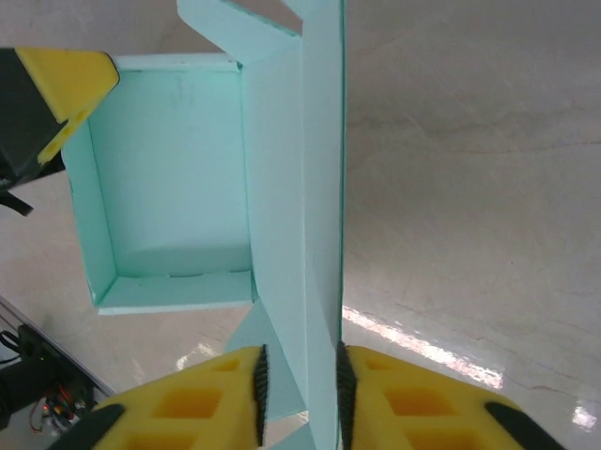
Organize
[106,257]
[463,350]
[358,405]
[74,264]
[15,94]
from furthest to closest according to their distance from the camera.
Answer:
1. [74,264]
2. [106,257]
3. [463,350]
4. [15,94]
5. [358,405]

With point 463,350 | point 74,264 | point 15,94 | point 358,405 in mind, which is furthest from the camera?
point 74,264

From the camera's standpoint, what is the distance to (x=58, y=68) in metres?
0.170

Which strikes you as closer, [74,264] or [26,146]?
[26,146]

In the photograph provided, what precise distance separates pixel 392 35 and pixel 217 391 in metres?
0.203

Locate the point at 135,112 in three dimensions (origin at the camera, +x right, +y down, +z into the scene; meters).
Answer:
(-0.092, -0.065, 0.211)

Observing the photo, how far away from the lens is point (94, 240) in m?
0.221

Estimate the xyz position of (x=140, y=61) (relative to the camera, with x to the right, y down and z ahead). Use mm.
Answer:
(-83, -88, 195)

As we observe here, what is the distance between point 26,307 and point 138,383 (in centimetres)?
28.5

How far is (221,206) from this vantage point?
235 mm

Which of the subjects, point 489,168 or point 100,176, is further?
point 100,176

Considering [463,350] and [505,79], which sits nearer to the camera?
[505,79]

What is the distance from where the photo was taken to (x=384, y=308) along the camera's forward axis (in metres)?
0.236

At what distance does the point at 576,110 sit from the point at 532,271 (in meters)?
0.079

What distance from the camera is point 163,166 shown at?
223 mm

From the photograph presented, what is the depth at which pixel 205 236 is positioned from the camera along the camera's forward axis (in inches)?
9.52

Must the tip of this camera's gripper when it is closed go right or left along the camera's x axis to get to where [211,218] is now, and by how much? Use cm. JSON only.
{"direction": "left", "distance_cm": 5.6}

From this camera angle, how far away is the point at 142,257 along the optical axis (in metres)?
0.242

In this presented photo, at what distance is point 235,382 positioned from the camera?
7.0 cm

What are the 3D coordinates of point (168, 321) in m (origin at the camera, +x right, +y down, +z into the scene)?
(-0.127, 0.095, 0.367)

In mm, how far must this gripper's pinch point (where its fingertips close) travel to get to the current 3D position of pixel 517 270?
150

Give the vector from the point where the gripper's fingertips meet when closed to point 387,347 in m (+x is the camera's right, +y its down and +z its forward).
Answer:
(0.058, 0.044, 0.147)

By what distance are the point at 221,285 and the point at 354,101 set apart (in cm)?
14.3

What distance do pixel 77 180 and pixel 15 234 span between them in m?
0.448

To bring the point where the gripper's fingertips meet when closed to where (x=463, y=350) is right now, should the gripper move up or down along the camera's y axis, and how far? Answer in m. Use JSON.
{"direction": "down", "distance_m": 0.037}

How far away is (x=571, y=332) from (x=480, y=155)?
0.326 feet

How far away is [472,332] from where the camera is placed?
0.683ft
